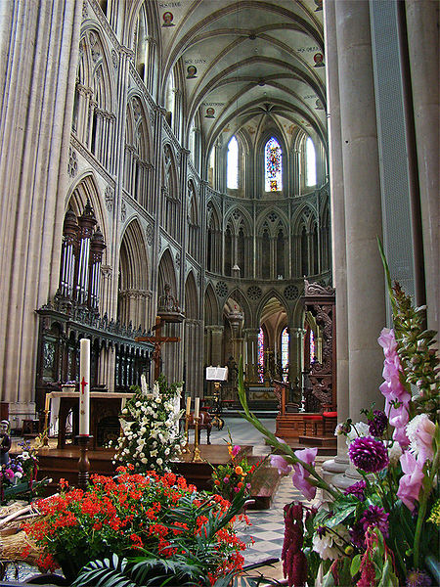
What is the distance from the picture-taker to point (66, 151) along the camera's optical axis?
1297cm

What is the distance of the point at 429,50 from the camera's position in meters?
2.67

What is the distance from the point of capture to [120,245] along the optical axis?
18.9 meters

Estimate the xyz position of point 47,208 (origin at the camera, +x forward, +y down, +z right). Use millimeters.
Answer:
(12258, -1914, -3906)

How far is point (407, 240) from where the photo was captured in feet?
9.83

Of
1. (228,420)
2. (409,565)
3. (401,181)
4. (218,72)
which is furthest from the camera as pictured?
(218,72)

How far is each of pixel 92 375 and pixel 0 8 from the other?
9032 millimetres

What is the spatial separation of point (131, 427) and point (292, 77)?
27.0m

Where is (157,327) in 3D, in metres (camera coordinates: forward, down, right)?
(13.33, 0.83, -1.53)

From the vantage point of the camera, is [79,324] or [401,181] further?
[79,324]

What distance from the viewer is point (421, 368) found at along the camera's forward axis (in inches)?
45.4

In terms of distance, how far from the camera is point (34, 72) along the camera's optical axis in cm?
1235

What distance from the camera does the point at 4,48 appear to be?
38.4ft

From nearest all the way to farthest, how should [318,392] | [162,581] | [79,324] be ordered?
[162,581] < [318,392] < [79,324]

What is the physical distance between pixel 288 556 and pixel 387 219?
224cm

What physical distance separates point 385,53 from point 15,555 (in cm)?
332

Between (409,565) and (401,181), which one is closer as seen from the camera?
(409,565)

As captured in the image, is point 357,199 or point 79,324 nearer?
point 357,199

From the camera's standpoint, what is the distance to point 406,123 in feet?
8.98

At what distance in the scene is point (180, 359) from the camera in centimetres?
2450

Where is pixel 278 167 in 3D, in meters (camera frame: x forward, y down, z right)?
(33.66, -7.81, 3.62)

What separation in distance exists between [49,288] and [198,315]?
16.0m

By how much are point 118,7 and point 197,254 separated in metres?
13.3
